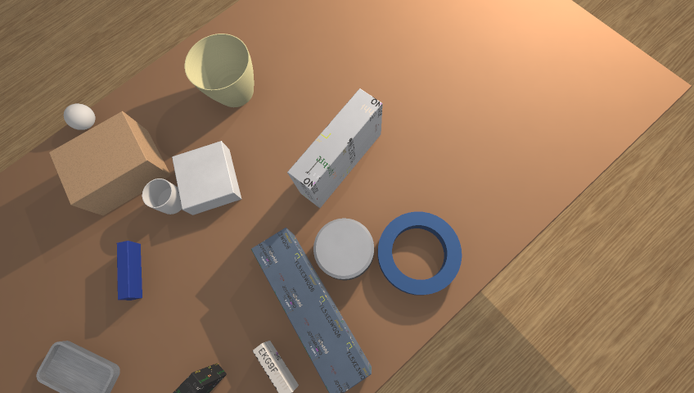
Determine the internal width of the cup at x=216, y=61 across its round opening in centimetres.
roughly 9.7cm
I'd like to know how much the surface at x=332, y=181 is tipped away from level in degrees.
roughly 90°
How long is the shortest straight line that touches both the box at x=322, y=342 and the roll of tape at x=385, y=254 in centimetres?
roughly 8.1cm
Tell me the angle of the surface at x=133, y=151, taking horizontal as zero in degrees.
roughly 0°
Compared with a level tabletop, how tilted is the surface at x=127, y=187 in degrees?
roughly 90°
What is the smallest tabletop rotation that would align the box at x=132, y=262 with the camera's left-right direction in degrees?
roughly 79°
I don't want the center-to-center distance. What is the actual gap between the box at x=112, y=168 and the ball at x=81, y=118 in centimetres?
roughly 5.2cm
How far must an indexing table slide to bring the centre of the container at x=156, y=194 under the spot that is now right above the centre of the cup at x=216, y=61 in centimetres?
roughly 21.1cm
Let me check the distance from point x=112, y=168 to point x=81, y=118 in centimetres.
roughly 14.3cm
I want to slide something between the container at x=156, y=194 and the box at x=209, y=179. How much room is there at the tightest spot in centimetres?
roughly 0.5cm
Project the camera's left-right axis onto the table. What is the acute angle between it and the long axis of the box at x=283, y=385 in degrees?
roughly 53°
